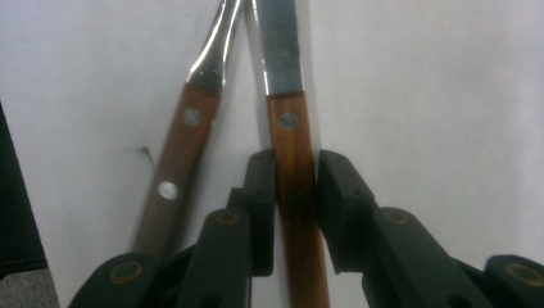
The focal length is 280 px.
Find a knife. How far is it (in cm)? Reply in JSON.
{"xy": [291, 160], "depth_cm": 8.7}
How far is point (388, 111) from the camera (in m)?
0.112
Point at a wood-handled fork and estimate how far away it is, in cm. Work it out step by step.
Pixel: (174, 168)
Edges: (172, 120), (208, 132)
Size in pixels = sqrt((208 - 172)^2 + (132 - 120)^2) = 38 px
Real size ≈ 1.3 cm
Distance from the camera = focal length * real size / size in pixels = 280 * 1.3 / 38 = 9.6 cm
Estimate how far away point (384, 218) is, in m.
0.065
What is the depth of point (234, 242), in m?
0.057
